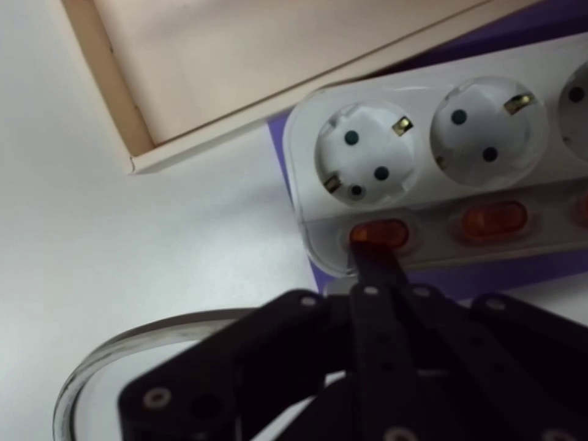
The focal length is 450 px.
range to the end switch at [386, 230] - 0.170 m
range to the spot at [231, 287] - 0.225 m
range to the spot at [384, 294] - 0.127 m
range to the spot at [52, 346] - 0.244 m
